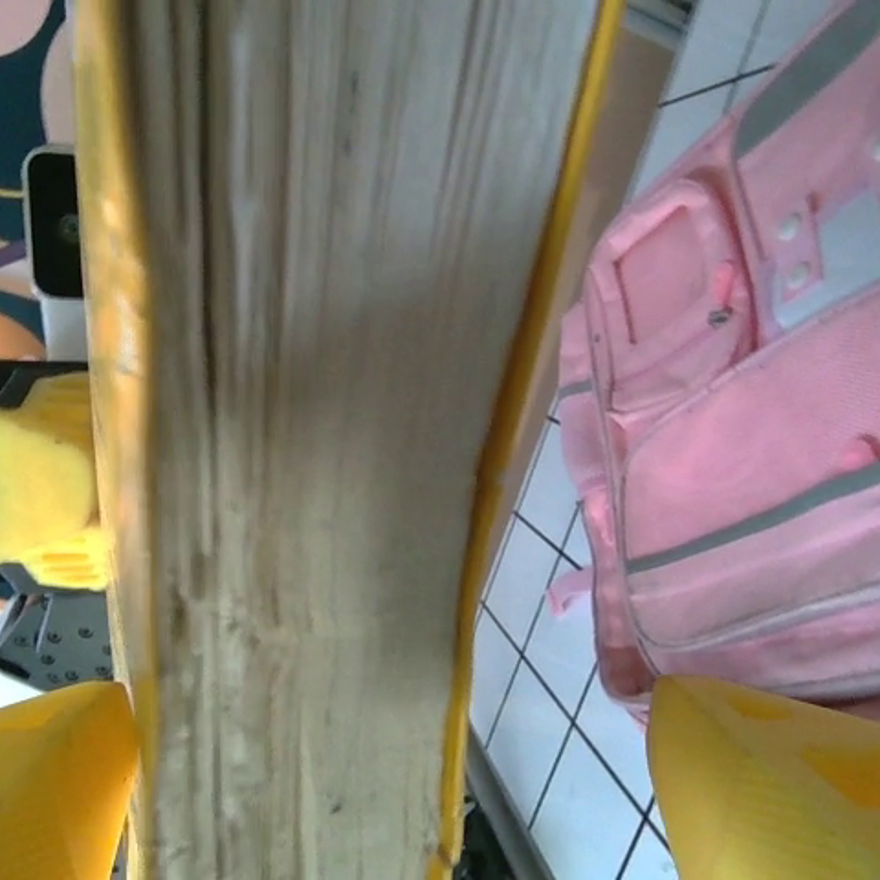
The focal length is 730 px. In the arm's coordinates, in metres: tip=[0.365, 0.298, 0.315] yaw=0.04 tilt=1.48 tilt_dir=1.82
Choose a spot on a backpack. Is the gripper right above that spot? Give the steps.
Backpack: pixel (776, 422)
Going straight down, the gripper lands at: (387, 715)
Gap right in the picture ~ -0.043 m, ignoring height (the point only appears right of the landing spot because of the viewpoint)
Gap up in the picture ~ 0.230 m
Picture right, in the arm's axes = (cos(yaw), sin(yaw)) = (cos(0.04), sin(0.04)) = (0.999, 0.040)
Picture up, in the arm's axes = (-sin(yaw), cos(yaw)) = (-0.040, 0.999)
Move = gap right * picture right + gap up * picture up = -0.043 * (0.999, 0.040) + 0.230 * (-0.040, 0.999) = (-0.052, 0.228) m
Target = tip + move = (0.365, 0.298) + (-0.052, 0.228) = (0.313, 0.526) m
Length of the move = sqrt((-0.052)**2 + 0.228**2) = 0.234 m
Lined up (within 0.02 m)? 0.234 >= 0.02, so no
